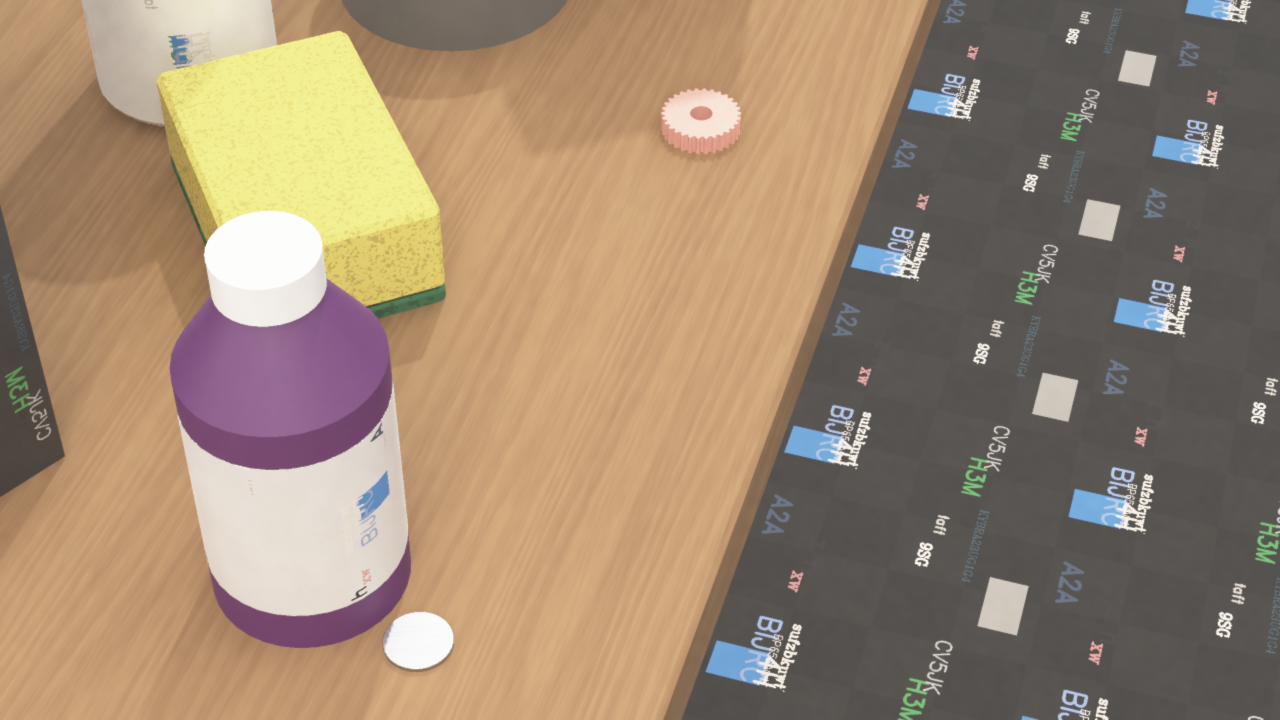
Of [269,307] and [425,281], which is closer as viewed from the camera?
[269,307]

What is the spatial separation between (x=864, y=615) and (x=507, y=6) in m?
0.763

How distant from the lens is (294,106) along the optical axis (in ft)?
2.510

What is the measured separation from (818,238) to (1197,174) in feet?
3.720

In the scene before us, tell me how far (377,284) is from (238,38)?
0.122 meters

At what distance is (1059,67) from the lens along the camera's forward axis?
193.8 cm

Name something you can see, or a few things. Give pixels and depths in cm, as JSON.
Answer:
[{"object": "bottle", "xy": [291, 440], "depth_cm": 59.4}, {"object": "sponge", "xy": [308, 163], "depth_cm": 74.4}]

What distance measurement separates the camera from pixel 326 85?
30.44 inches

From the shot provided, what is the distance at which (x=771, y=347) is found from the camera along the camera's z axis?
2.436 ft

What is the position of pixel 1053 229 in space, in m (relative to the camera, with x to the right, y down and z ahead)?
(0.326, -0.103, 1.791)

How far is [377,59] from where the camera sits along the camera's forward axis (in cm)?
85.0

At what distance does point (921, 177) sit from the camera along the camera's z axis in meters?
1.835

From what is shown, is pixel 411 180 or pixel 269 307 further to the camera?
pixel 411 180

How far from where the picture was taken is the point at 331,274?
0.729 m

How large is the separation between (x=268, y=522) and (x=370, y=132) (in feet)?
0.605

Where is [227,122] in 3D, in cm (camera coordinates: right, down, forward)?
(-13.8, -7.9, 75.9)

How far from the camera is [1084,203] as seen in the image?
1813mm

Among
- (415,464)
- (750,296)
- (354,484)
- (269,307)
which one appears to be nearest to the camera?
(269,307)
